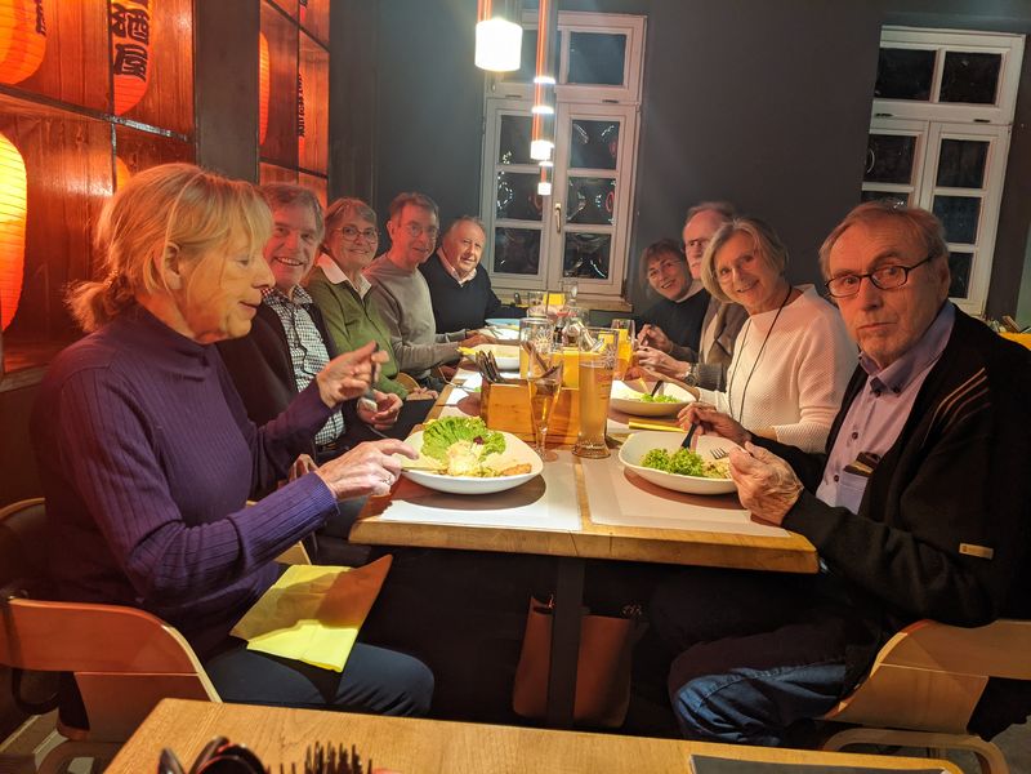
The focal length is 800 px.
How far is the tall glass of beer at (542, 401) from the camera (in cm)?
155.8
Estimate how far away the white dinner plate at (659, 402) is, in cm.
207.5
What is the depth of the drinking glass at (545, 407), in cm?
155.8
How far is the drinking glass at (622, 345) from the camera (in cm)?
254.7
